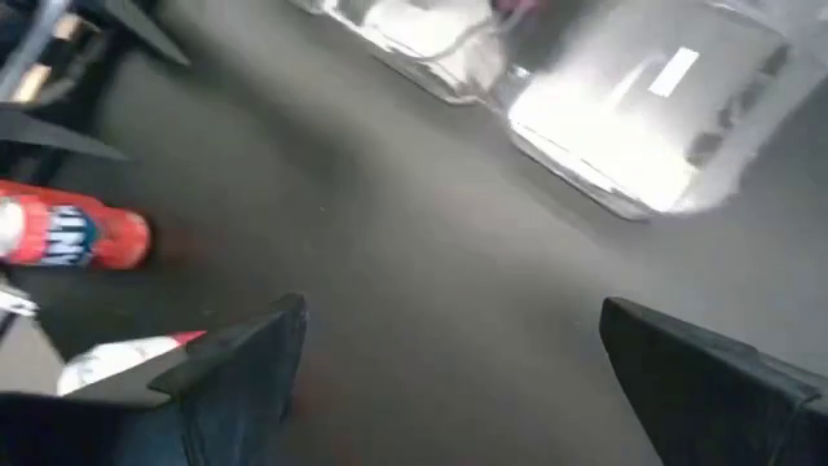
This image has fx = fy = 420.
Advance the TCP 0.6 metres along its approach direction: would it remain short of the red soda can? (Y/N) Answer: N
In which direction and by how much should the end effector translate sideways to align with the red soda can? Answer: Left by 0.339 metres
